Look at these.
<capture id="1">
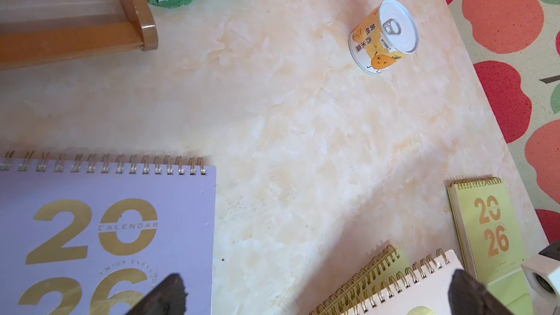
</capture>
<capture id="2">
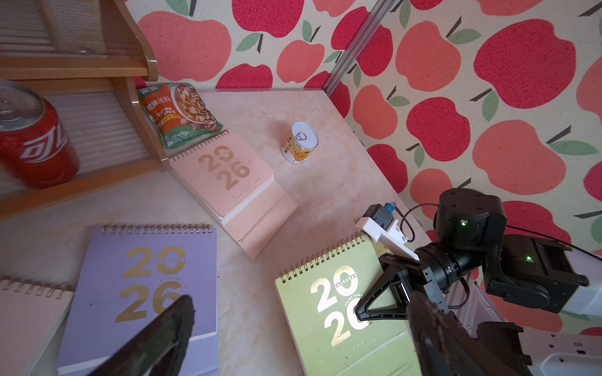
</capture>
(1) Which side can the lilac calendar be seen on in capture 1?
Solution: Left.
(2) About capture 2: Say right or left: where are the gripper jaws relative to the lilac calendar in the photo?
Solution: Right.
